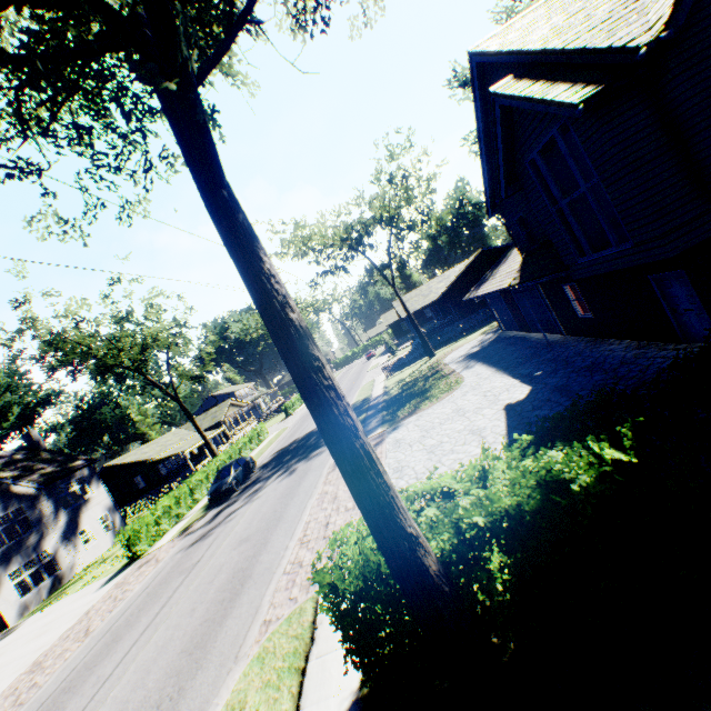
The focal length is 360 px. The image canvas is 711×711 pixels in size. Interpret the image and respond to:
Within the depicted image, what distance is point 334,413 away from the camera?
14.5 feet

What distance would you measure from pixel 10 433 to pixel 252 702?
7542cm

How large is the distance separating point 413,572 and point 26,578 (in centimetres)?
3196

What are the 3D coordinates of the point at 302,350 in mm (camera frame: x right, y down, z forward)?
(-660, -63, 4445)

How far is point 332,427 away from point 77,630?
1843cm

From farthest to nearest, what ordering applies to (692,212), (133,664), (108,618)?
(108,618) → (133,664) → (692,212)

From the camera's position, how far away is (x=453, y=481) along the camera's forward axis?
5.64m

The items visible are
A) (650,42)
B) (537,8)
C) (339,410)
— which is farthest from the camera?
(537,8)

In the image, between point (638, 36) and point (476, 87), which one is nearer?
point (638, 36)

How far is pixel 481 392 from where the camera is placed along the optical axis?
1594 centimetres

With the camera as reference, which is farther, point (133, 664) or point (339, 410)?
point (133, 664)

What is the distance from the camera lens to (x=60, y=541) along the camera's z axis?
85.9 feet

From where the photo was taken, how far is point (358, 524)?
599cm

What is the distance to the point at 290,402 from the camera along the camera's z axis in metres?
53.7

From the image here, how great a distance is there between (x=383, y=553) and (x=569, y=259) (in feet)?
36.1

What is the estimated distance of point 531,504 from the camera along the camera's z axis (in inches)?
182

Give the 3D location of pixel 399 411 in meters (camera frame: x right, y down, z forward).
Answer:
(2.54, 3.25, 20.58)

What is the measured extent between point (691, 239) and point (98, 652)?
66.8ft

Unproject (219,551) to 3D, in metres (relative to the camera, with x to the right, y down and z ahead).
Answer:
(-5.61, 8.08, 14.66)

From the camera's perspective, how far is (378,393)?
29.3 meters

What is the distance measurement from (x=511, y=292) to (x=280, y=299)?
1954 centimetres

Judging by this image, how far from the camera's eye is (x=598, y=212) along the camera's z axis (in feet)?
29.7

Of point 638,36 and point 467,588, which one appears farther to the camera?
point 638,36
